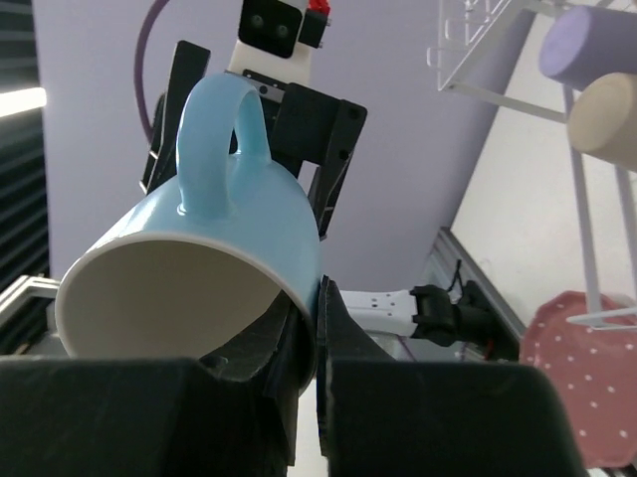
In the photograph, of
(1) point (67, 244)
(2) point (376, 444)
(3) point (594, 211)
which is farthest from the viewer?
(1) point (67, 244)

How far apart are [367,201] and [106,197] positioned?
0.563 m

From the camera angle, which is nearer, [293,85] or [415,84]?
[293,85]

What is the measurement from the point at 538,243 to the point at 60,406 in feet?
2.157

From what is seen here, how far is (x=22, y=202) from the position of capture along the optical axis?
8.844 feet

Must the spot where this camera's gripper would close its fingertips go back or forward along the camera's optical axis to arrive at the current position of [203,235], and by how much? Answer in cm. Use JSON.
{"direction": "back", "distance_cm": 4.9}

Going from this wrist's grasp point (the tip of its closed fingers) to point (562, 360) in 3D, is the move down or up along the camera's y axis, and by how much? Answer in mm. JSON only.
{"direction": "down", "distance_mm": 140}

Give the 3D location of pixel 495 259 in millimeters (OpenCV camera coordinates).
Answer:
(303, 41, 696)

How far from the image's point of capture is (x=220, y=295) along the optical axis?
0.159 m

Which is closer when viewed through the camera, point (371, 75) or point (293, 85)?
point (293, 85)

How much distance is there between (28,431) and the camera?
30 millimetres

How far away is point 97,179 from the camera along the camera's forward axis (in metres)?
0.809

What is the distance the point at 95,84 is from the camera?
28.62 inches

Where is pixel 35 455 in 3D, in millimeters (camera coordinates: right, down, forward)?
(-22, 16, 29)

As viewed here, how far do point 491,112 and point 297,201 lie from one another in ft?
2.555

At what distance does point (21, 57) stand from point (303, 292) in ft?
10.707

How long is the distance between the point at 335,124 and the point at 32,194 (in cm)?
330.0

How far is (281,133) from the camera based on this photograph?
28.4 cm

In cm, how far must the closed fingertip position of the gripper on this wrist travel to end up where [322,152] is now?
15.9

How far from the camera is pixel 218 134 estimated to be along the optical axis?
98 mm

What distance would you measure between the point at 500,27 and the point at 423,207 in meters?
0.569

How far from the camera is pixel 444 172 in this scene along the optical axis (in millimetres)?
855

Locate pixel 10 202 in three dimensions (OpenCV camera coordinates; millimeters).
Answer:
(-2129, -233, 2603)

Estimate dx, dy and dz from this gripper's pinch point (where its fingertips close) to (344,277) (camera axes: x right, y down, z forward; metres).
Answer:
(0.052, 0.083, 0.816)

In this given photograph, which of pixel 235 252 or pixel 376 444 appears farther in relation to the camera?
pixel 235 252

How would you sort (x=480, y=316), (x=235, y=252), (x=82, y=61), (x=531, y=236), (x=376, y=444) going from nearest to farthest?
(x=376, y=444)
(x=235, y=252)
(x=531, y=236)
(x=480, y=316)
(x=82, y=61)

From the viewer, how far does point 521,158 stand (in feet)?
2.194
